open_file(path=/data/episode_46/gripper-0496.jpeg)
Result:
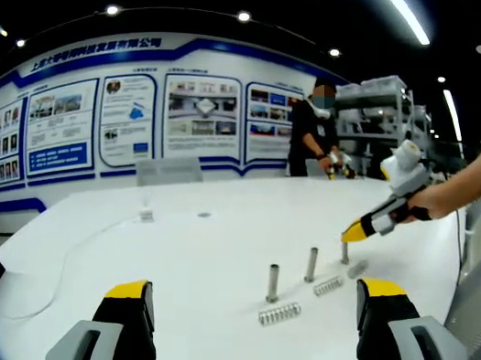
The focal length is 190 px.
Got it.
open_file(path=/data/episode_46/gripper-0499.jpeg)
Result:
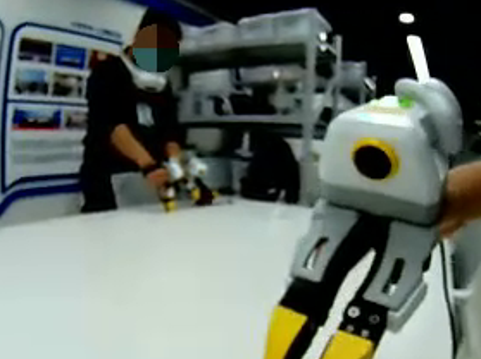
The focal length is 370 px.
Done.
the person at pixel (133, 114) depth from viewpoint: 1.53m.
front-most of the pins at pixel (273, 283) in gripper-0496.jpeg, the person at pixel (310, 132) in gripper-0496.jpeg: The pins.
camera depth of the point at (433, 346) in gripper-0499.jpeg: 0.42m.
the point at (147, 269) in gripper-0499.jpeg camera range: 0.69m.
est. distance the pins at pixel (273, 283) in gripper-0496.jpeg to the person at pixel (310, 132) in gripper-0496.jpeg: 1.51m.
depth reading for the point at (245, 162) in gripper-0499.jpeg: 2.68m.
